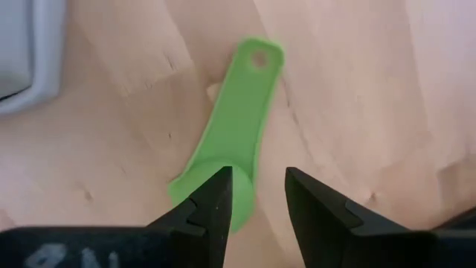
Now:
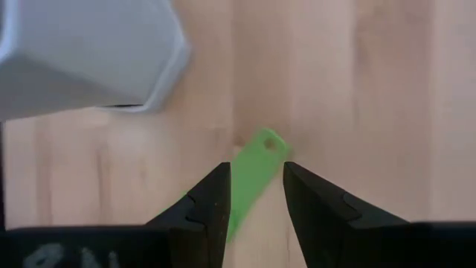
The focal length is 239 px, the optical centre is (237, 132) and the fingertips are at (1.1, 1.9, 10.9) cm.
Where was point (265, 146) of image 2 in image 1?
[255, 64]
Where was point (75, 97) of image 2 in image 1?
out of view
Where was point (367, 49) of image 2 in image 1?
out of view
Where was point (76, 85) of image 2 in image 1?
out of view
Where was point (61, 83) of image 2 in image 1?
out of view
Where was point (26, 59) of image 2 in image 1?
out of view
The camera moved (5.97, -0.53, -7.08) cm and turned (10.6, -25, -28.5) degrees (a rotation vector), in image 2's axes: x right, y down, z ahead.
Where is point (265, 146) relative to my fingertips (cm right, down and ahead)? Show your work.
Same point in image 1: (255, 64)
Lens distortion: small
Corrected for the turn = (255, 64) rotated by (-10.6, 25, 28.5) degrees = (389, 149)
Parallax in x = 389 - 265 = 124 px
Pixels from centre = 389 - 237 = 152 px
Depth = (focal length · move right - pixels from centre · move ahead) / parallax = (239 · 5.97 - 152 · (-7.08)) / 124 = (1426.83 - (-1076.16)) / 124 = 2502.99 / 124 = 20.2 cm
Right of the camera = (x - centre x) · depth / focal length = (265 - 237) · 20.2 / 239 = 2.4 cm
Down from the camera = (y - centre y) · depth / focal length = (146 - 132) · 20.2 / 239 = 1.2 cm
Offset = (right, down, depth) - fingertips = (2.4, 1.2, 20.2) - (1.1, 1.9, 10.9) = (1.3, -0.7, 9.3) cm
Would the fingertips close on that exact spot? no
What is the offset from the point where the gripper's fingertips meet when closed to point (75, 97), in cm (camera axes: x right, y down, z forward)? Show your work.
Same point in image 1: out of view, so can't triangulate
Depth by eye ≈ 14.4 cm
Right of the camera = (x - centre x) · depth / focal length = (75 - 237) · 14.4 / 239 = -9.8 cm
Down from the camera = (y - centre y) · depth / focal length = (97 - 132) · 14.4 / 239 = -2.1 cm
Offset = (right, down, depth) - fingertips = (-9.8, -2.1, 14.4) - (1.1, 1.9, 10.9) = (-10.9, -4.0, 3.5) cm
Would the fingertips close on that exact spot? no
